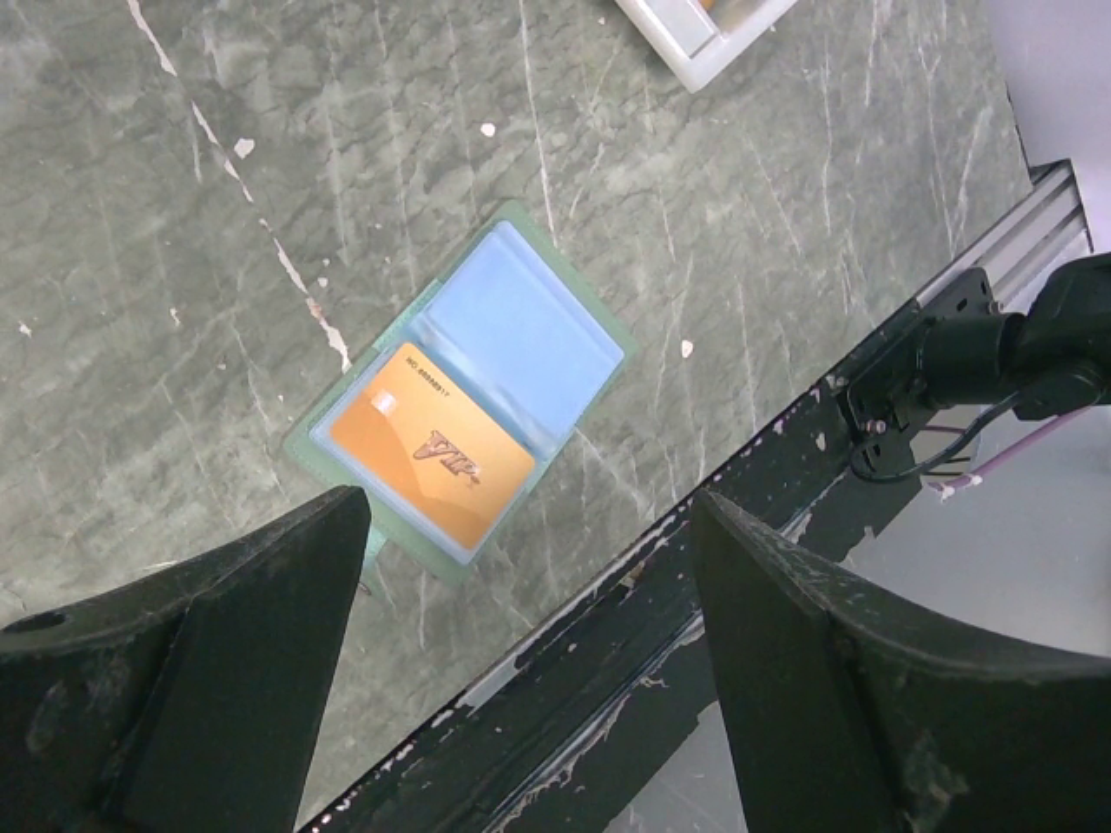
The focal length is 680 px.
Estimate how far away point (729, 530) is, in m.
0.12
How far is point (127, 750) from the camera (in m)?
0.07
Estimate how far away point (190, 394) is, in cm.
26.4
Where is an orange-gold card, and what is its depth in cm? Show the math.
Position in the image: (410, 426)
Endpoints: (367, 387), (505, 506)
Size in the image = √((505 - 367)² + (506 - 387)²) = 182 px
Physical size ≈ 8.5 cm
Depth = focal length × physical size / size in the image = 680 × 8.5 / 182 = 31.8 cm
